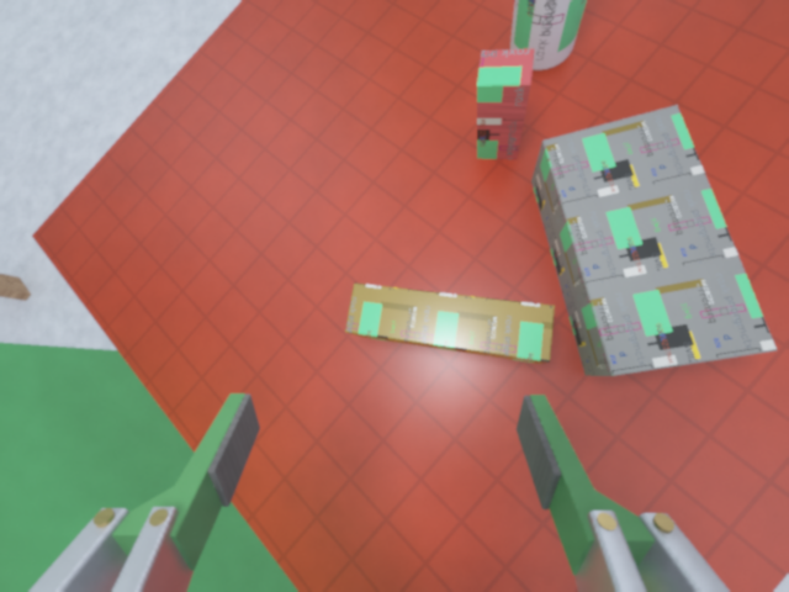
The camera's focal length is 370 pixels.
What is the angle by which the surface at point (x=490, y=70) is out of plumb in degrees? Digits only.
90
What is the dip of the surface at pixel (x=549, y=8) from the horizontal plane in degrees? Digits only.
90
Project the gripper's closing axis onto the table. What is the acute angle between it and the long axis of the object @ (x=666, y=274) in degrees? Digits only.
81
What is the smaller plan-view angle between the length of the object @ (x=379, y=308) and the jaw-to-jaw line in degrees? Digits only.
9
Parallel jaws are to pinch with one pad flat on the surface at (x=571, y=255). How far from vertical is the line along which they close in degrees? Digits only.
89
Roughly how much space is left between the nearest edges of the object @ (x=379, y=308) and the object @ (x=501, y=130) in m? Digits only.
0.13
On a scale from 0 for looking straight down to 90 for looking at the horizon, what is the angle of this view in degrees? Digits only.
17
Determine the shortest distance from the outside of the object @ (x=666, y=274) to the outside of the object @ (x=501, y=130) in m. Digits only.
0.02
